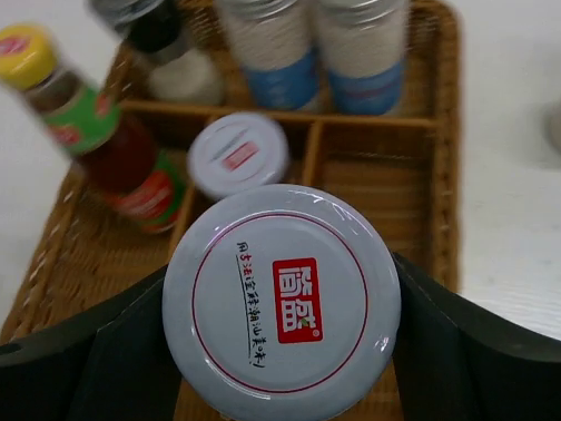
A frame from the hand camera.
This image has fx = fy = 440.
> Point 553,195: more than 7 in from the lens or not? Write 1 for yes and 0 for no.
1
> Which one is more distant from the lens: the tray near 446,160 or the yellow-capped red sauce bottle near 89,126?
The tray
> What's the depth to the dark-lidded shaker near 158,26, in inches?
Approximately 12 in
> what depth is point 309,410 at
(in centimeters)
Approximately 10 cm
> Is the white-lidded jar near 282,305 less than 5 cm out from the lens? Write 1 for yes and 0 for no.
0
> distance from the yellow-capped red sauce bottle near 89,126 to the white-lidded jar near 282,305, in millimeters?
Approximately 190 mm
